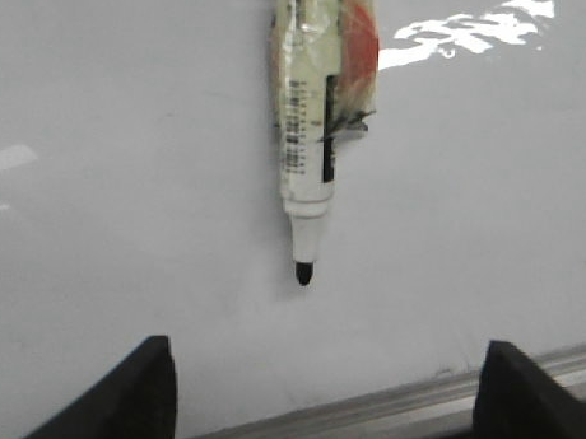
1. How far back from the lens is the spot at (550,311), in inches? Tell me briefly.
The distance from the camera to the spot at (550,311) is 7.9 inches.
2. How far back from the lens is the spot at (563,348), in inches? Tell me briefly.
The distance from the camera to the spot at (563,348) is 8.1 inches.
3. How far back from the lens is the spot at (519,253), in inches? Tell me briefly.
The distance from the camera to the spot at (519,253) is 7.7 inches.
